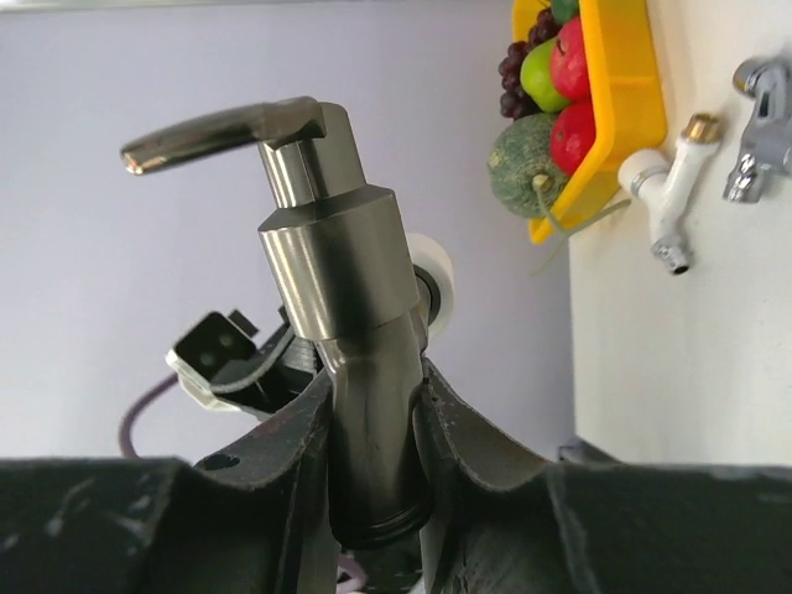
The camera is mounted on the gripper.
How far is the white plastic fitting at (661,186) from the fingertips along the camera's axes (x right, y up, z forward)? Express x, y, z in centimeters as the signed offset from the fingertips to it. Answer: (21.3, 11.1, 23.0)
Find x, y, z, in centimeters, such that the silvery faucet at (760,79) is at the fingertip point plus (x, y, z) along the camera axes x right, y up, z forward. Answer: (21.4, 14.7, 12.7)
